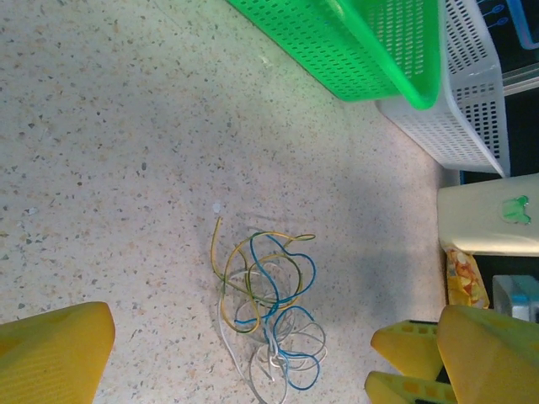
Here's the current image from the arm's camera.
Query: If the end effector travels 70 cm straight along where it's pointed, does it stop short of the white basket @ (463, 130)?
Result: No
Query: Sideways distance, fingertips to the white basket? (in centimeters)
Result: The lateral shift required before the jaws line up with the white basket is 24.6 cm to the right.
